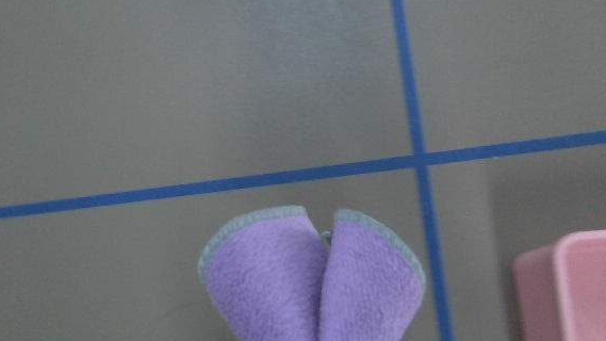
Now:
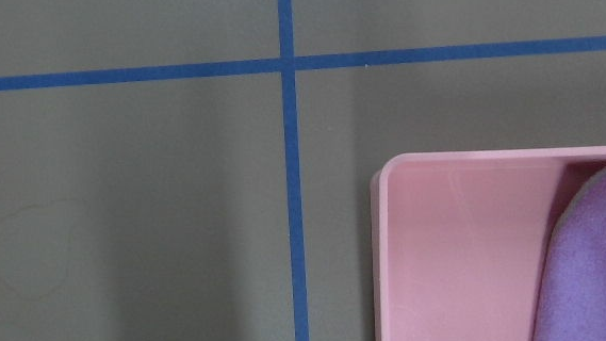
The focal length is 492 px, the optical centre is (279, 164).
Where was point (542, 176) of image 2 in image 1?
out of view
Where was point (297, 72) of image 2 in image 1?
[430, 167]
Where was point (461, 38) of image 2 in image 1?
[580, 129]
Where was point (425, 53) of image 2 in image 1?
[548, 144]
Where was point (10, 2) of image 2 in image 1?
[171, 122]
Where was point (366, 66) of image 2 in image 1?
[494, 158]
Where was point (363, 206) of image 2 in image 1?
[508, 289]
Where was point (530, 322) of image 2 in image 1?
out of view
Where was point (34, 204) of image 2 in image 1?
[193, 299]
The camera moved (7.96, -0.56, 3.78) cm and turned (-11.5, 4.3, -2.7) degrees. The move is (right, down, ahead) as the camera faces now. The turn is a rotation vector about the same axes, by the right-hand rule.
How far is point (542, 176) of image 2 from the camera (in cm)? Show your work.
Match in image 1: out of view, so can't triangulate
Estimated depth ≈ 34.8 cm
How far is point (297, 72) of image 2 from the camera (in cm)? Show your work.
Match in image 1: (430, 167)
Lens distortion: small
Corrected for the turn = (430, 167) rotated by (11.5, -4.3, 2.7) degrees = (395, 74)
Parallax in x = 395 - 297 = 98 px
Pixels from centre = 395 - 279 = 116 px
Depth = (focal length * move right - pixels from centre * move ahead) / parallax = (492 * 7.96 - 116 * 3.78) / 98 = (3916.32 - 438.48) / 98 = 3477.84 / 98 = 35.5 cm
